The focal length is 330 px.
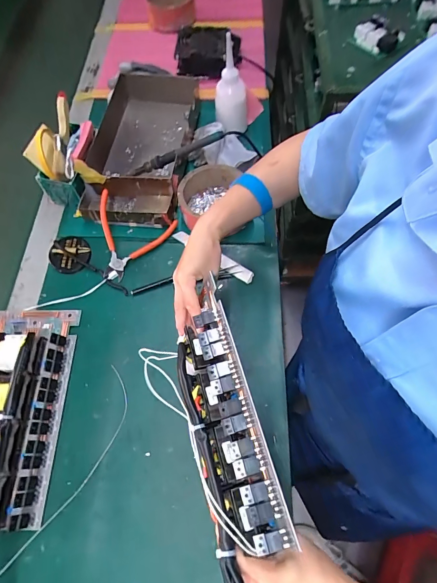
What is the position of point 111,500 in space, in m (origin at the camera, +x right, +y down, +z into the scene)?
(-0.135, 0.264, 0.420)

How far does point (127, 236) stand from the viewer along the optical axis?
59.2 centimetres

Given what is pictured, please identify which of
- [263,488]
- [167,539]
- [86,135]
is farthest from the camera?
[86,135]

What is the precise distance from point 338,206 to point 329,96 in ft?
1.262

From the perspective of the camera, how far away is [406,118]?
247mm

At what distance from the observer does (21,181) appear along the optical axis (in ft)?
1.913

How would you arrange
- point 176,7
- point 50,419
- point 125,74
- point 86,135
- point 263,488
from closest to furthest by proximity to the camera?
point 263,488 < point 50,419 < point 86,135 < point 125,74 < point 176,7

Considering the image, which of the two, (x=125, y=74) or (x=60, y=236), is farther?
(x=125, y=74)

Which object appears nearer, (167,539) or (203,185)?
(167,539)

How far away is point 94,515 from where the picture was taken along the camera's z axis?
0.415 meters

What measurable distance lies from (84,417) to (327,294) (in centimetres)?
38.2

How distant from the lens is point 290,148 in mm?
429

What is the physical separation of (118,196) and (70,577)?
1.810 feet

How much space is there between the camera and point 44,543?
40.4cm

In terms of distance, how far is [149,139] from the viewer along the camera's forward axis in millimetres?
671

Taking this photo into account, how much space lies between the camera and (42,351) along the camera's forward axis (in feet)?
1.607

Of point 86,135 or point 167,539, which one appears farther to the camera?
point 86,135

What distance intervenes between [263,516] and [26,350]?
0.360 meters

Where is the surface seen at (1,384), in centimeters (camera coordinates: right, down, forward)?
(-28.9, 12.4, 44.3)

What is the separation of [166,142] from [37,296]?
397mm

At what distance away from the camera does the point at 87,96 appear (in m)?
0.770

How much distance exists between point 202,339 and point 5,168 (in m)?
0.460

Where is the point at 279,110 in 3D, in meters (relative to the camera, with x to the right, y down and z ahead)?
(0.191, -0.568, 1.044)
